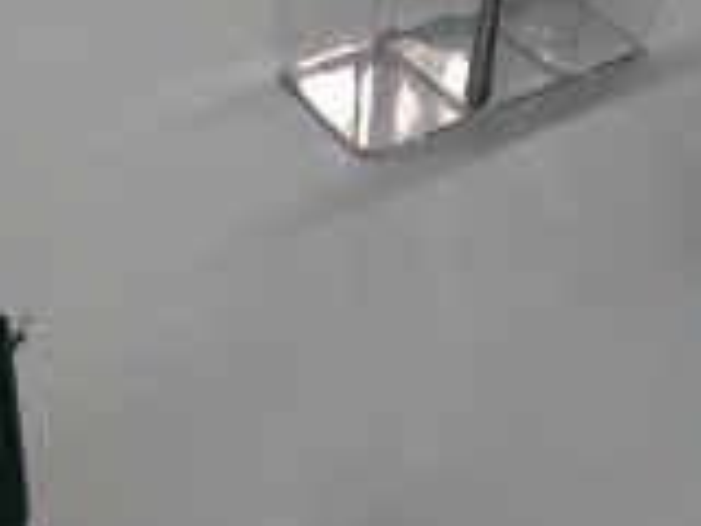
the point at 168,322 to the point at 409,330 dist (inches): 2.5
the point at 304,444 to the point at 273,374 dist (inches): 0.9
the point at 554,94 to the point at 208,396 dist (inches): 6.7
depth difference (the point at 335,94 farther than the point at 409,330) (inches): 1.9
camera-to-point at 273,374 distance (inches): 9.5
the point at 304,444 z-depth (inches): 8.9
